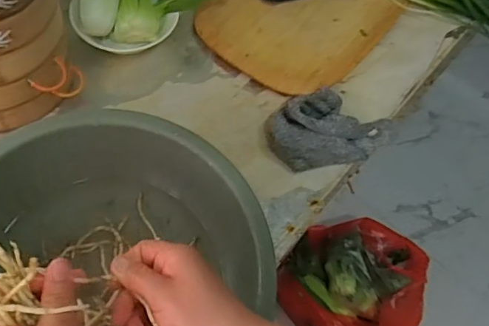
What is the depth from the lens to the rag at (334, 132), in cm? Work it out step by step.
Edges: (267, 142), (390, 121)
Actual span across the line of sight ≈ 15.8 cm
Apparent span = √((390 - 267)² + (142 - 121)²) = 125 px
Focal length ≈ 500 px
Depth = focal length · actual span / apparent span = 500 · 15.8 / 125 = 63.2 cm
